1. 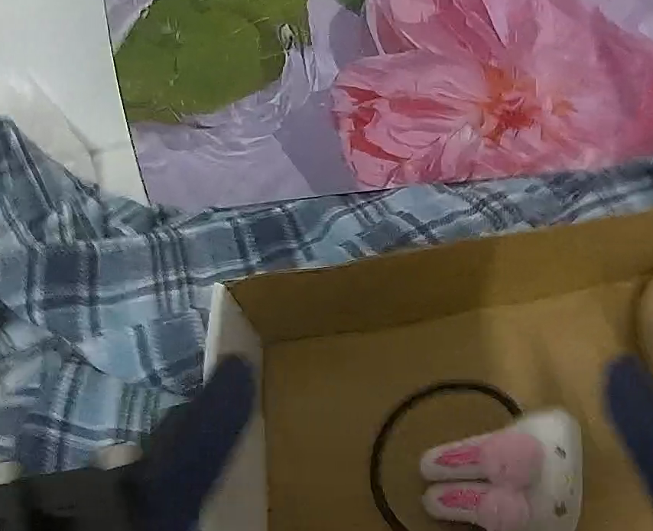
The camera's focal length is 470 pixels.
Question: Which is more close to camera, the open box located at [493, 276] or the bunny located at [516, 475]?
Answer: the bunny

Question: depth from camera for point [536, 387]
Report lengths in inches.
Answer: ~6.0 inches

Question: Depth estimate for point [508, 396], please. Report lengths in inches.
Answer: ~6.0 inches

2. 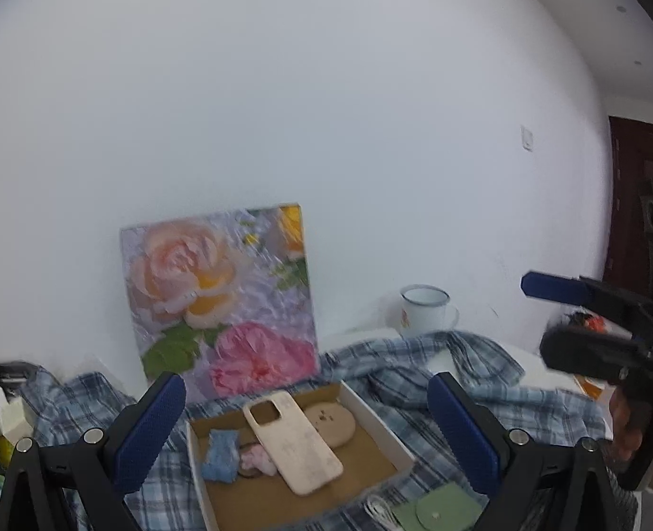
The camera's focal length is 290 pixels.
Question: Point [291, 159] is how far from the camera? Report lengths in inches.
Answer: ~19.8 inches

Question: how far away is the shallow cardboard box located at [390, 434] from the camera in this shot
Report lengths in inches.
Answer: ~12.3 inches

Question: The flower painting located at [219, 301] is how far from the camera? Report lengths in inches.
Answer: ~16.7 inches

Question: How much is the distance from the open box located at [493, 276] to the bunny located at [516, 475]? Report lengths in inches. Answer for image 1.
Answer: ~3.0 inches

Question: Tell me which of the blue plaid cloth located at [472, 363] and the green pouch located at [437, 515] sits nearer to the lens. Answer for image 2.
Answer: the green pouch

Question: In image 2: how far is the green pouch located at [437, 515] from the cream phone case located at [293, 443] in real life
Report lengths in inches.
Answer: ~7.7 inches

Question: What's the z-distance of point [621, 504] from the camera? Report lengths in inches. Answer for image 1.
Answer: ~4.6 inches

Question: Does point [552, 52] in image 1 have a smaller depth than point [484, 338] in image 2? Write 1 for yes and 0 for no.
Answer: 1

